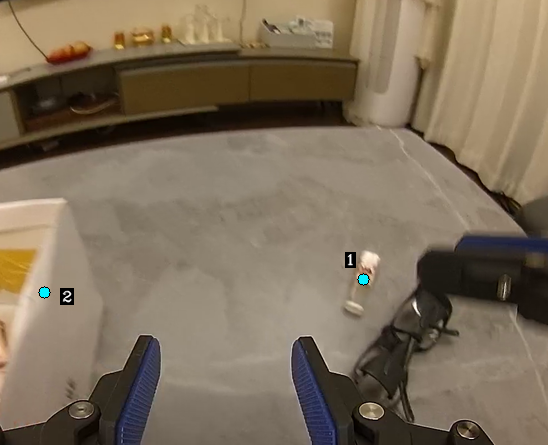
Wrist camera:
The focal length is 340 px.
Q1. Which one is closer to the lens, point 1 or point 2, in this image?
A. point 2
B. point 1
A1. A

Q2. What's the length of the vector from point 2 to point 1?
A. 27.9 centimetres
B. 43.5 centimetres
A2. A

